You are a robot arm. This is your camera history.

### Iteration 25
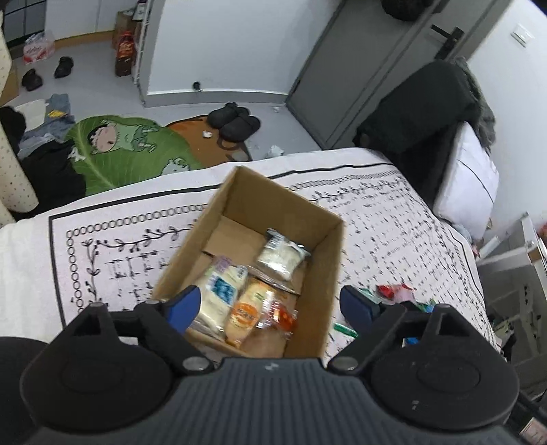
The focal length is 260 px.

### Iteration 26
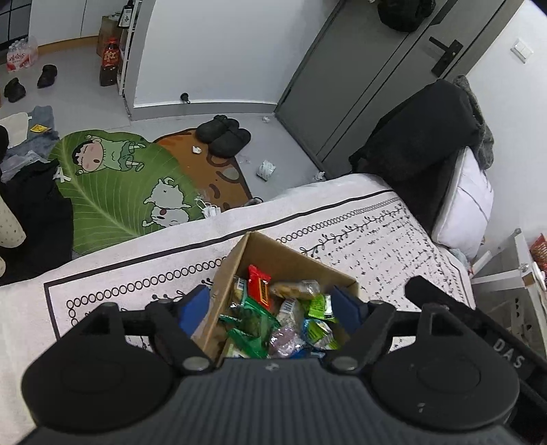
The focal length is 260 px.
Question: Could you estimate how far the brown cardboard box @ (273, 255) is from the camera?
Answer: Around 29.2 cm.

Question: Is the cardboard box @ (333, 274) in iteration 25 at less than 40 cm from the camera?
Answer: Yes.

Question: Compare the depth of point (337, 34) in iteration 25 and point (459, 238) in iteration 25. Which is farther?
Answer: Point (337, 34) in iteration 25.

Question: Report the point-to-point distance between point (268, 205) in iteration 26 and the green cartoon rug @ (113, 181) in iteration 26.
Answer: Around 69.0 cm.

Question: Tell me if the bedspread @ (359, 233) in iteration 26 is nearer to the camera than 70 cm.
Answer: Yes.

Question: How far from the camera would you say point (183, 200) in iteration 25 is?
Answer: Around 33.6 cm.

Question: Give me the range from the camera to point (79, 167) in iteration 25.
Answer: Around 73.4 cm.

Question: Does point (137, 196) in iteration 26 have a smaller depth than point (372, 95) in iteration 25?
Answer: Yes.

